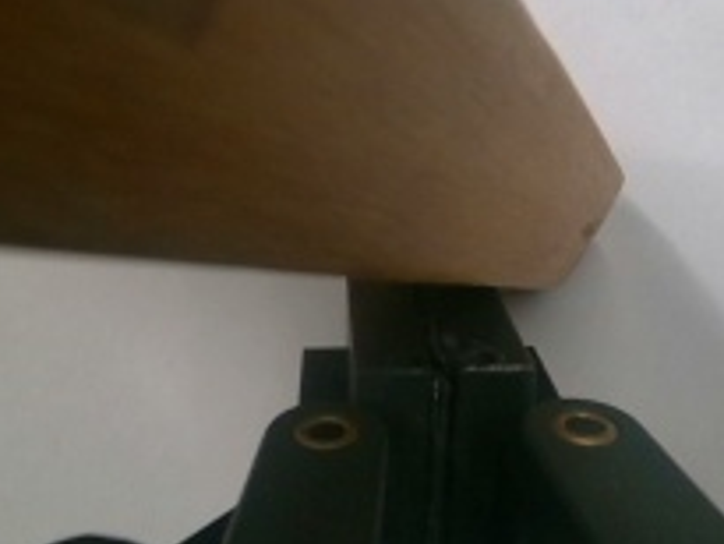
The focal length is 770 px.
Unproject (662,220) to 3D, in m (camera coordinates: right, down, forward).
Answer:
(0.050, -0.009, 0.128)

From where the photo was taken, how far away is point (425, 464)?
78 mm

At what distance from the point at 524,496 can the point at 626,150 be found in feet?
0.264

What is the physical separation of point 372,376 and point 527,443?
1.6 cm

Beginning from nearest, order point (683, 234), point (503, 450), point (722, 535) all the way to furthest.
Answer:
point (722, 535) → point (503, 450) → point (683, 234)

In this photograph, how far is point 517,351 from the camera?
3.11 inches

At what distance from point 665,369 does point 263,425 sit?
63 millimetres

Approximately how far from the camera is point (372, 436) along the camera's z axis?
0.071 m

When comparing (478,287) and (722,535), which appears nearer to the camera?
(722,535)

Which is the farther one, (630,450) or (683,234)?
(683,234)

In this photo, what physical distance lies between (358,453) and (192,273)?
0.075m

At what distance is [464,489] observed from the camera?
0.078m

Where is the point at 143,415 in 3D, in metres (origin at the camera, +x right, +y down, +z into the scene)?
(-0.036, 0.024, 0.127)

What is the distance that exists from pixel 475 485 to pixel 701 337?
2.33 inches

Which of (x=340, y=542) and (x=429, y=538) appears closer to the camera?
(x=340, y=542)

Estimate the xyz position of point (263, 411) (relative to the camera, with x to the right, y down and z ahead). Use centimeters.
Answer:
(-1.6, 2.2, 12.4)

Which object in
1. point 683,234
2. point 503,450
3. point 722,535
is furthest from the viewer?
point 683,234

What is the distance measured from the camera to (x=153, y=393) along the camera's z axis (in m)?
0.128

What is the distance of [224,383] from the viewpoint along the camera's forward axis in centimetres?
12.7

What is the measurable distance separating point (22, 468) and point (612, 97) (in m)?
0.120

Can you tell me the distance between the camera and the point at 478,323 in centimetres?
8.5

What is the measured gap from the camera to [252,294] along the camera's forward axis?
132 millimetres

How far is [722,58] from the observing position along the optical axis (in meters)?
0.138
